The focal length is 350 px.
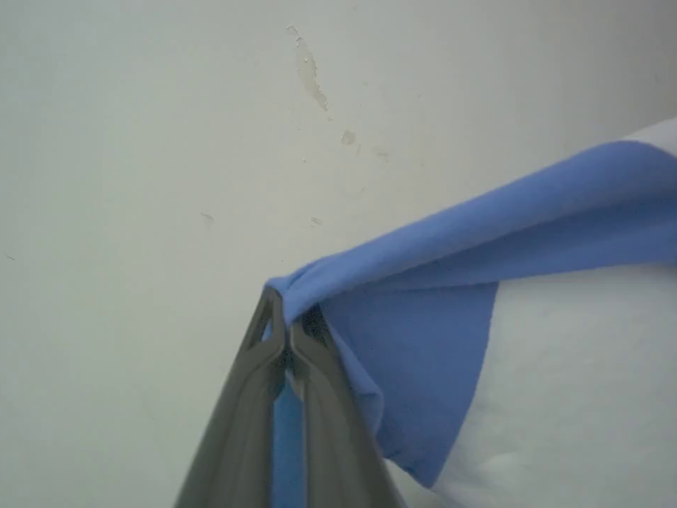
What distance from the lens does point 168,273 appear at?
0.360 meters

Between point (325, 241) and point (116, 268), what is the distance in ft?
0.758

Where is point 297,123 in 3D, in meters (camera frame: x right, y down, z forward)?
(-0.046, -0.147, 0.387)

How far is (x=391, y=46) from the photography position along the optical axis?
413 mm

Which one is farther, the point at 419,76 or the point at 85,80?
the point at 419,76

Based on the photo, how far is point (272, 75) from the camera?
37.4 cm

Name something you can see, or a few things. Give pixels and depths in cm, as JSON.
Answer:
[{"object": "pale wall", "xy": [61, 176], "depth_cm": 30.9}]

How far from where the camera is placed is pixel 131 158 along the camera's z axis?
1.116 ft

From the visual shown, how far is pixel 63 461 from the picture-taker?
371 mm

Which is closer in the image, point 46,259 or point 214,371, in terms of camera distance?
point 46,259

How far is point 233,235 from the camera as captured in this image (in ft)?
1.226

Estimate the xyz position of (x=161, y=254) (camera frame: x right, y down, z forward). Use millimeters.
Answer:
(-191, 1, 354)

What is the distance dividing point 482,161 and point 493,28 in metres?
0.169

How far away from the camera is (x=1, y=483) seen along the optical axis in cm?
35.3

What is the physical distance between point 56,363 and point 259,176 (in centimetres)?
30.4

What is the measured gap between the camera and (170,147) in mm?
349

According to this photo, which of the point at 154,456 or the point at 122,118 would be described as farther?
the point at 154,456

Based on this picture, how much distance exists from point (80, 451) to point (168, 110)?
1.351ft
